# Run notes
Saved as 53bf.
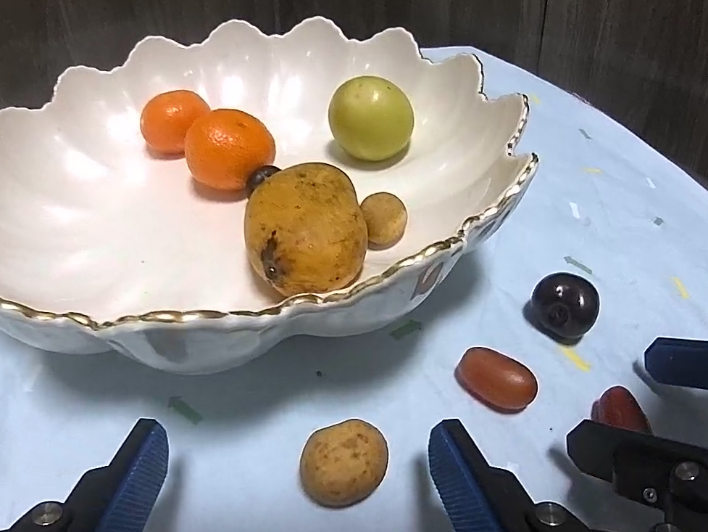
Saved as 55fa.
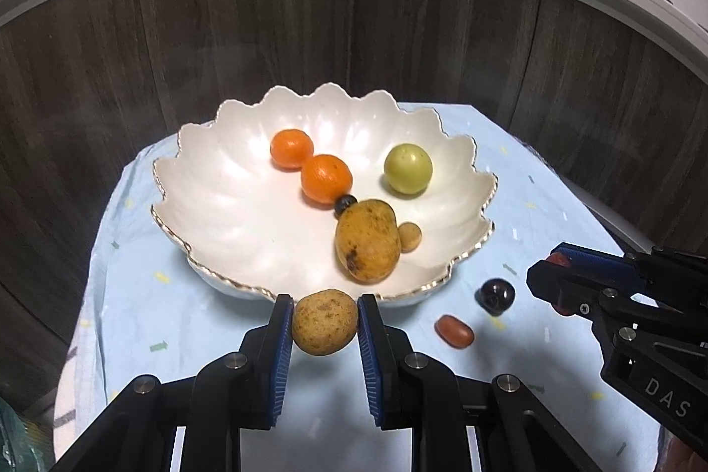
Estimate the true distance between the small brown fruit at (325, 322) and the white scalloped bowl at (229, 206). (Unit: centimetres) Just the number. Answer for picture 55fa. 20.1
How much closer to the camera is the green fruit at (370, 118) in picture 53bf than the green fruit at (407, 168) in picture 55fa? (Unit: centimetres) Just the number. 5.4
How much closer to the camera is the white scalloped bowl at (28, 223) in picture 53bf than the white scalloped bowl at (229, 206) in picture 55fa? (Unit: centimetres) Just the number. 7.6
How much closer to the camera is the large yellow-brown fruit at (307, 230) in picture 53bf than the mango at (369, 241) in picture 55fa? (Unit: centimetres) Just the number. 5.5
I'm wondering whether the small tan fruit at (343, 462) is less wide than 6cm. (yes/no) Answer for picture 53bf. Yes
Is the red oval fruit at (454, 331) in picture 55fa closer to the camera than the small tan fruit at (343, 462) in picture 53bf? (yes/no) No
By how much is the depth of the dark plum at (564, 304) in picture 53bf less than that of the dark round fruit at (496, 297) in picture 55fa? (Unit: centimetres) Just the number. 4.9
